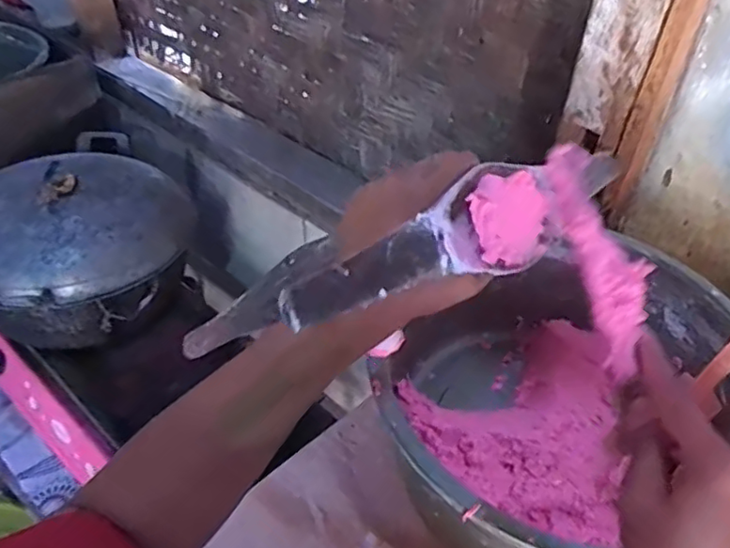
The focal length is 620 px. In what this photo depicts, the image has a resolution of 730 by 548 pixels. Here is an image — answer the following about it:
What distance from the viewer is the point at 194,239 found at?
1.454 meters

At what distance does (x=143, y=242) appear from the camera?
3.887ft

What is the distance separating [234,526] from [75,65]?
1.332m

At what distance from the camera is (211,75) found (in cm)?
159.0

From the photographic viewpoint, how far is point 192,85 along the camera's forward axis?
66.94 inches

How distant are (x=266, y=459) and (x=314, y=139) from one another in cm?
106.9

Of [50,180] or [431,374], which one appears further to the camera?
[50,180]

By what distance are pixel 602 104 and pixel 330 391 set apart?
0.481m

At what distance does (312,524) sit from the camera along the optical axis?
0.637m

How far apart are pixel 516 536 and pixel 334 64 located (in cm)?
98.8

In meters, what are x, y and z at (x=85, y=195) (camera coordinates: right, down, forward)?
(-0.534, -0.151, 1.245)

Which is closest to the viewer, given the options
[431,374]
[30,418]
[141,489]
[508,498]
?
[141,489]

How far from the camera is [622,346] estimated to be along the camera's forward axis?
342 mm

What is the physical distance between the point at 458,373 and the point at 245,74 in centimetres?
98.3

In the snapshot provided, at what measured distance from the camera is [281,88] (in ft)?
4.570

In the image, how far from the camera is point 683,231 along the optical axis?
81.9 centimetres

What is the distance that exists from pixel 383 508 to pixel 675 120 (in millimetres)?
586

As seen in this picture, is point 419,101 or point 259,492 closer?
point 259,492

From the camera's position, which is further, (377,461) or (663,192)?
(663,192)

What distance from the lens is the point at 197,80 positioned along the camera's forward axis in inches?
66.17

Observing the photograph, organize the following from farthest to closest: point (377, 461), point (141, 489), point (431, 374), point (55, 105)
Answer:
1. point (55, 105)
2. point (431, 374)
3. point (377, 461)
4. point (141, 489)

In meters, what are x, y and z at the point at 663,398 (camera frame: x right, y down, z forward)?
(0.160, 0.066, 0.322)

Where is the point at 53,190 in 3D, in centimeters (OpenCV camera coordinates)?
(-57.4, -15.4, 120.0)
